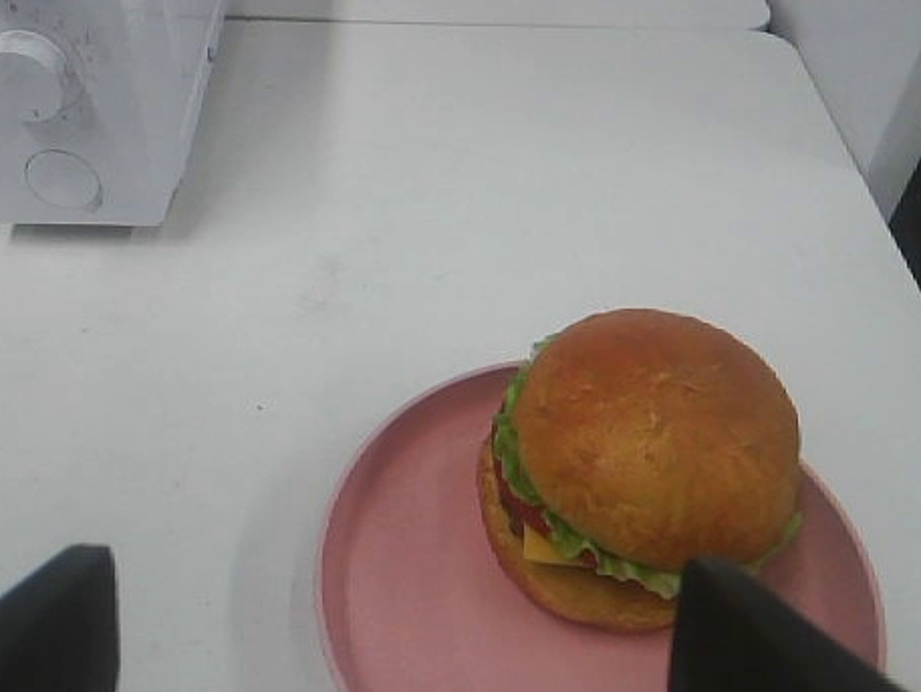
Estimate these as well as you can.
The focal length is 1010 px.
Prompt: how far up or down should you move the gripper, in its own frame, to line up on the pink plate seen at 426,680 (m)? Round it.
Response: down: 0.16

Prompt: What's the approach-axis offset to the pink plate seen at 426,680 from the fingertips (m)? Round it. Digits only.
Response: 0.19

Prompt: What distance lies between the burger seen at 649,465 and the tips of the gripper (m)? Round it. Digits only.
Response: 0.21

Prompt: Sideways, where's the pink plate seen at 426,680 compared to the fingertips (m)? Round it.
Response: right: 0.01

